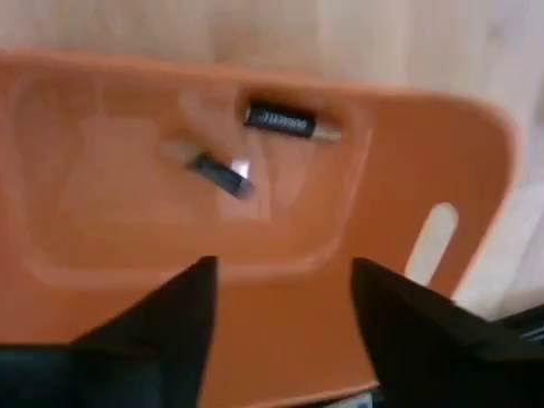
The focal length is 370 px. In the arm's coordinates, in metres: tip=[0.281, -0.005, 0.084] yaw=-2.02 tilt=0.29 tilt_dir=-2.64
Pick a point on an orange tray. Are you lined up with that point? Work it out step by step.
Orange tray: pixel (62, 217)
Where the gripper would land: (232, 158)
Offset right in the image ≈ -0.084 m
Offset up in the image ≈ -0.021 m
Image right, in the arm's axes = (cos(yaw), sin(yaw)) = (cos(-2.02), sin(-2.02)) = (-0.434, -0.901)
Image up, in the arm's axes = (-sin(yaw), cos(yaw)) = (0.901, -0.434)
Move = offset right × image right + offset up × image up = -0.084 × (-0.434, -0.901) + (-0.021) × (0.901, -0.434) = (0.018, 0.085) m
Target = tip + move = (0.281, -0.005) + (0.018, 0.085) = (0.299, 0.080) m
Length of the move = √(0.018² + 0.085²) = 0.087 m
Lined up (within 0.02 m)? 0.087 ≥ 0.02, so no
